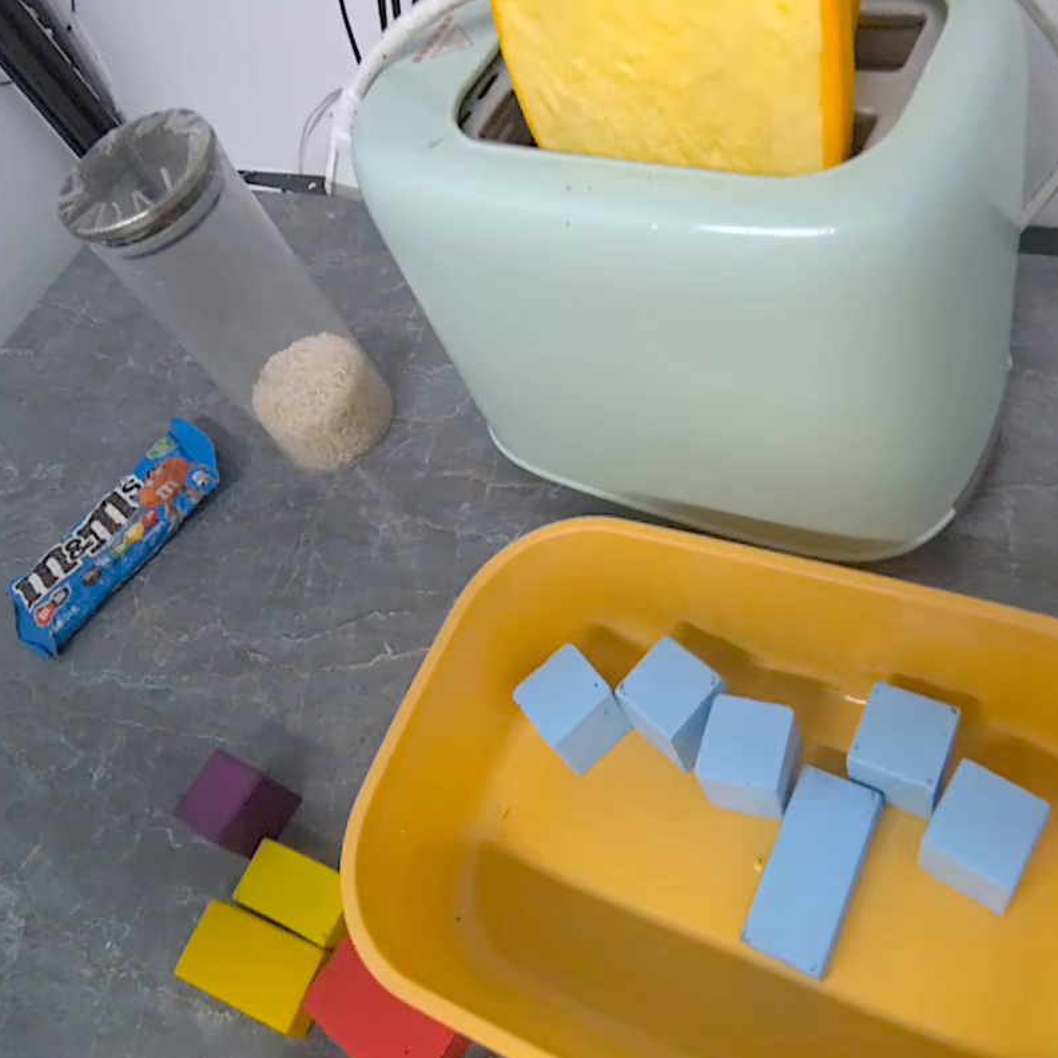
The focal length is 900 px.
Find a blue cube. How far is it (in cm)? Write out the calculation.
Location: (907, 727)
Edges: (885, 797), (921, 695)
Apparent size = √((921 - 885)² + (797 - 695)²) = 108 px
True size ≈ 3.4 cm
Depth = focal length · true size / apparent size = 900 · 3.4 / 108 = 28.3 cm
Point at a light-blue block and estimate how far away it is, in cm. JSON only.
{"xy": [818, 855], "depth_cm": 30.0}
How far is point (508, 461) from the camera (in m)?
0.447
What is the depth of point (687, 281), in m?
0.264
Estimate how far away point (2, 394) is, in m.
0.585
